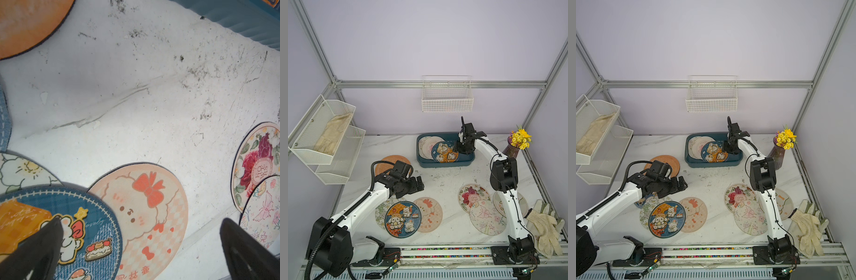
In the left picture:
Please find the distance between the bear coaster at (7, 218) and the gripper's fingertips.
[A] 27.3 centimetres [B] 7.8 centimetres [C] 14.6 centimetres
C
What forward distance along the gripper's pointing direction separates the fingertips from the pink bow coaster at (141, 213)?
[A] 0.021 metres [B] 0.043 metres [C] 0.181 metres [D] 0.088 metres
D
